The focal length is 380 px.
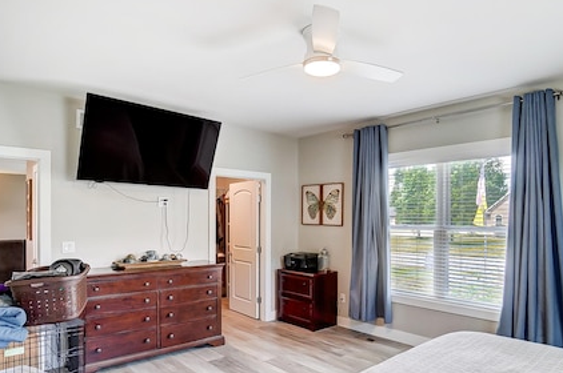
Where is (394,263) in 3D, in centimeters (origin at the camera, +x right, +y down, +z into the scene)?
(131, 89, 427)

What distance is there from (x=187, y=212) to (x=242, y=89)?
1.66 meters

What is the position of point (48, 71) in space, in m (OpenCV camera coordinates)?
(-1.82, -0.89, 3.21)

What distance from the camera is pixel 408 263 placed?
13.6 ft

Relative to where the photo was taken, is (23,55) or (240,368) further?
(240,368)

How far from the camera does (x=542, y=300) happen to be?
117 inches

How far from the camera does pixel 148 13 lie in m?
2.31

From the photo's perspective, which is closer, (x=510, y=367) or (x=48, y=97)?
(x=510, y=367)

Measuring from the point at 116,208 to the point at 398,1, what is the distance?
3.23m

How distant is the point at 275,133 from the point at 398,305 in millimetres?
2768

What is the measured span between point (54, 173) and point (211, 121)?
5.16ft

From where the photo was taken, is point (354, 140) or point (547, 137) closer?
point (547, 137)

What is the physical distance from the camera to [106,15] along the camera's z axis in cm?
234

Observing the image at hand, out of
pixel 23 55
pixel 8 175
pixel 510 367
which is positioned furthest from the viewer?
pixel 8 175

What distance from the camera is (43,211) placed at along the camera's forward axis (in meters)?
3.56

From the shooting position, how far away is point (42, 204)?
355cm

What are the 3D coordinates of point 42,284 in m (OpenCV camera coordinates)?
(-1.28, 0.53, 2.07)

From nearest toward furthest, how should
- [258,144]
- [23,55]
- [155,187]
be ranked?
[23,55], [155,187], [258,144]

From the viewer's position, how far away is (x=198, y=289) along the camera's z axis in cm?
399

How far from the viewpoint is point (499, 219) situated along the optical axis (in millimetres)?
3488

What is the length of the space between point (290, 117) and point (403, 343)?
286 cm

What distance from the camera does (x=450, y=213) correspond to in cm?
387

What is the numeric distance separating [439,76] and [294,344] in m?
3.05
